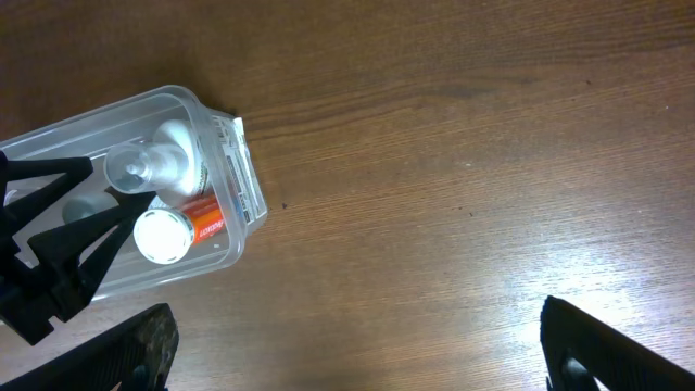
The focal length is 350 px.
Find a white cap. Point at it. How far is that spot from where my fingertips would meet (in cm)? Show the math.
Where the fingertips would meet: pixel (343, 323), depth ≈ 9.5 cm
White cap: pixel (163, 231), depth ≈ 20.8 cm
Forward = object depth - fingertip depth = 20.8 - 9.5 = 11.3 cm
Right of the fingertips ≈ -10.7 cm
Down from the fingertips ≈ -1.3 cm
Straight-line distance = sqrt(forward^2 + right^2 + down^2) = sqrt(11.3^2 + (-10.7)^2 + (-1.3)^2) = 15.6 cm
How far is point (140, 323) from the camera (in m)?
0.079
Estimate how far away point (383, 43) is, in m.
0.313
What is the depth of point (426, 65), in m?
0.311
